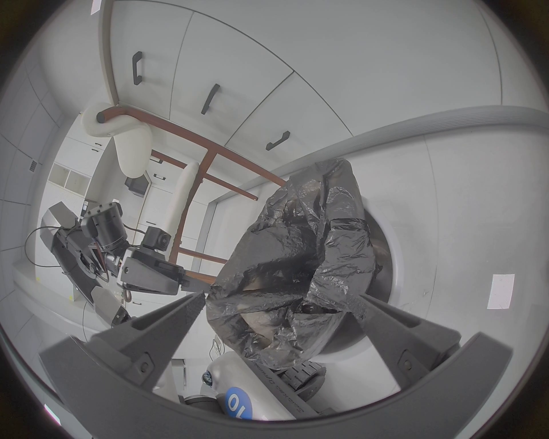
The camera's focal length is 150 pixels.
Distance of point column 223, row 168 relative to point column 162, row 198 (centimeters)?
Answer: I get 106.7 centimeters.
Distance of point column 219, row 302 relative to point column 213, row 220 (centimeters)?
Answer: I get 152.7 centimeters.
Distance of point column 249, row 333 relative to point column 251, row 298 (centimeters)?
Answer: I get 5.5 centimeters.
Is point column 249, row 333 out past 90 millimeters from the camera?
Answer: Yes.
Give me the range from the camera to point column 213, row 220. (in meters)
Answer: It's 1.550 meters away.
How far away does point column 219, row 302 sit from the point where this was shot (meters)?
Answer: 0.146 meters.
